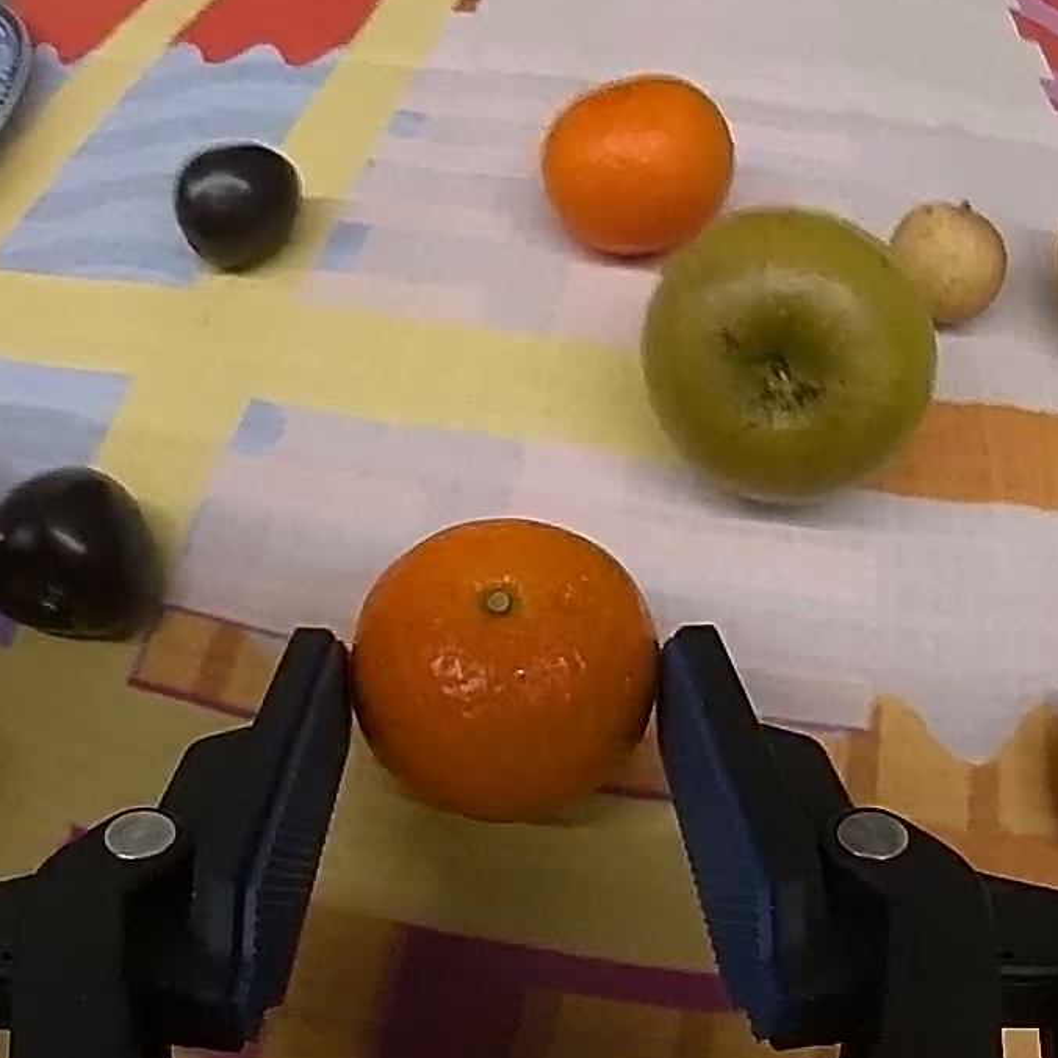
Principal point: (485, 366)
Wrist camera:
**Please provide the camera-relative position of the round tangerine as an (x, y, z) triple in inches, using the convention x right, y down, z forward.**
[0.0, 1.2, 4.1]

